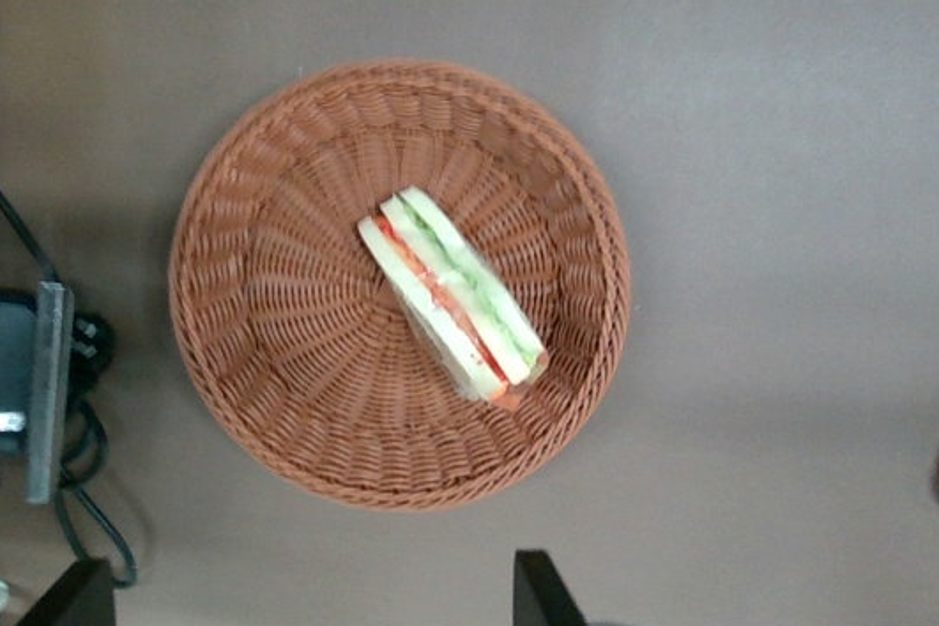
Depth reading at the sandwich near [455, 296]?
[A] 395 mm [B] 67 mm [C] 219 mm [D] 121 mm
Answer: A
Would a 100 mm slot accommodate the round reddish-brown wicker basket near [266, 375] widthwise?
[A] No [B] Yes
Answer: A
What is the direct line distance between the sandwich near [455, 296] and the round reddish-brown wicker basket near [266, 375]?
[A] 17 mm [B] 172 mm [C] 36 mm [D] 79 mm
Answer: B
